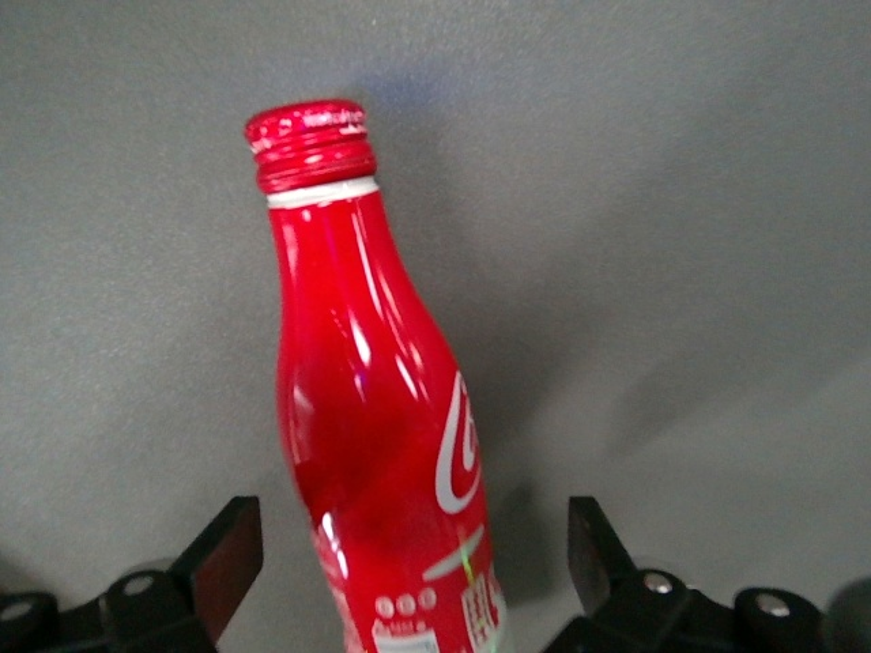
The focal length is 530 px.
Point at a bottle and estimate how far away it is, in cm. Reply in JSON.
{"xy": [368, 436], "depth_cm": 12.9}
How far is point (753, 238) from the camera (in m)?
0.154
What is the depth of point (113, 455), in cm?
16.3
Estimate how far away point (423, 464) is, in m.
0.132
